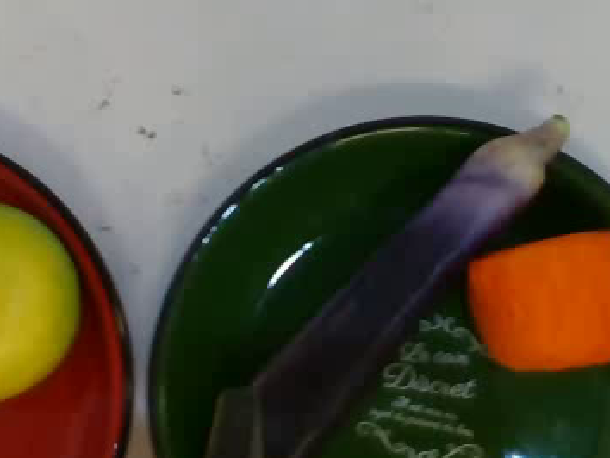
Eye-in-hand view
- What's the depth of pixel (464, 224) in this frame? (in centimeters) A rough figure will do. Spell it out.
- Forty-one centimetres.
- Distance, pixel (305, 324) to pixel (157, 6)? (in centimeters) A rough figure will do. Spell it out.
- Seventeen centimetres.
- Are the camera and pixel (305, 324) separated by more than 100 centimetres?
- No.
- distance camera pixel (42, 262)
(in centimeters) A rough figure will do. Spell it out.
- Forty-two centimetres.
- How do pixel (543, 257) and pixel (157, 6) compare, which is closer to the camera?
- Pixel (543, 257).
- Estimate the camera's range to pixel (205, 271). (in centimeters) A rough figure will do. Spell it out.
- Forty-three centimetres.
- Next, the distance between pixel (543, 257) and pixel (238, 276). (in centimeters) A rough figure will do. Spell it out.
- Thirteen centimetres.
